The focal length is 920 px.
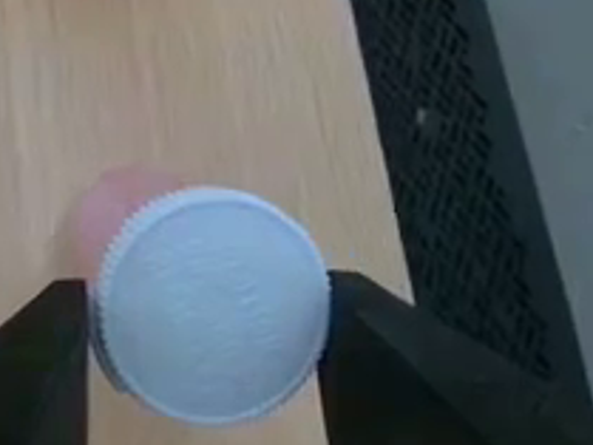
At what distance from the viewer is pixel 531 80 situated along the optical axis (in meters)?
1.291

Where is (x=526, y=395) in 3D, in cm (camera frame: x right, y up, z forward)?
(1.8, -1.4, 8.0)

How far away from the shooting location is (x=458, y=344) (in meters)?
0.090

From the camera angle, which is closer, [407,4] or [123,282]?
[123,282]

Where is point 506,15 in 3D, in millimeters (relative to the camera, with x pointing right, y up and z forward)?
(276, 282, 1304)

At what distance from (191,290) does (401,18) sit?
0.678 meters

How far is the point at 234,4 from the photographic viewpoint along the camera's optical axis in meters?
0.184

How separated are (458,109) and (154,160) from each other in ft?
2.015

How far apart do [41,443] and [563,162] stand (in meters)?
1.251

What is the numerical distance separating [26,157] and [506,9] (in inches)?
47.68

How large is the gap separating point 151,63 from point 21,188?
36 mm

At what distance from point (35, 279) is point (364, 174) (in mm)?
68

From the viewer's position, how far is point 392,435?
8.5 cm

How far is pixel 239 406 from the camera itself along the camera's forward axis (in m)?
0.098

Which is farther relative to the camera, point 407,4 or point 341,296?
point 407,4

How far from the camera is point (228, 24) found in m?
0.183

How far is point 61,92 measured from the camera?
0.169 meters

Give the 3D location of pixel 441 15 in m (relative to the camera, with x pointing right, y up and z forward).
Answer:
(0.114, 0.170, 0.775)

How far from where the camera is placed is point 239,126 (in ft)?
0.590

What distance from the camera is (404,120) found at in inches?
28.72
